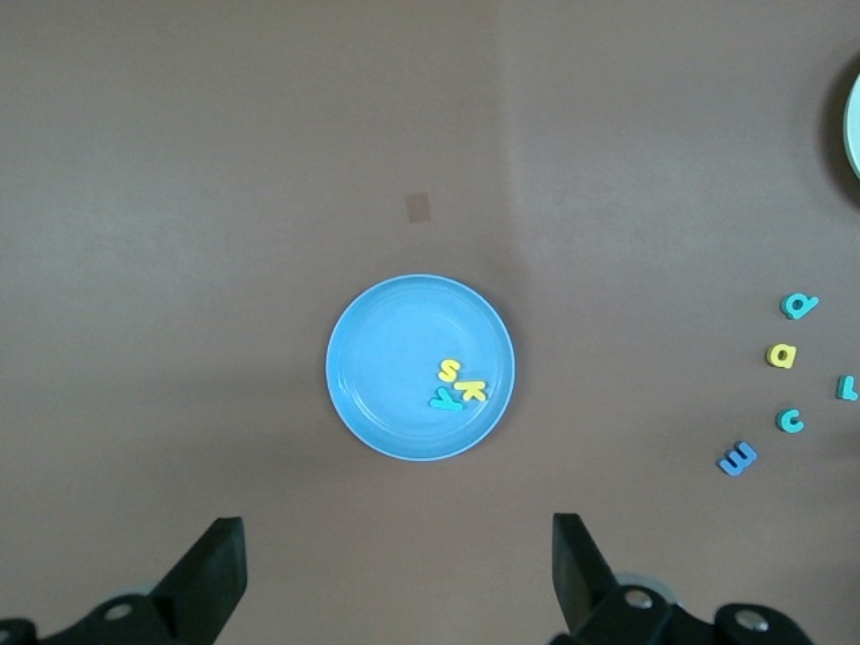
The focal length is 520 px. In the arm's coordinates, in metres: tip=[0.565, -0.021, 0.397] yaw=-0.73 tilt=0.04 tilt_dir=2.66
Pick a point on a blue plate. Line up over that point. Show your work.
Blue plate: at (417, 409)
Where the gripper would land: (441, 349)
Error right in the image ≈ -0.027 m
Error up in the image ≈ -0.064 m
Image right, in the arm's axes = (cos(yaw), sin(yaw)) = (cos(-0.73), sin(-0.73)) = (0.745, -0.667)
Image up, in the arm's axes = (-sin(yaw), cos(yaw)) = (0.667, 0.745)
Move = error right × image right + error up × image up = -0.027 × (0.745, -0.667) + (-0.064) × (0.667, 0.745) = (-0.063, -0.030) m
New position = tip + move = (0.565, -0.021) + (-0.063, -0.030) = (0.502, -0.051) m
Length of the move = √((-0.063)² + (-0.030)²) = 0.070 m
Lined up before the move (within 0.02 m)? 0.070 ≥ 0.02, so no
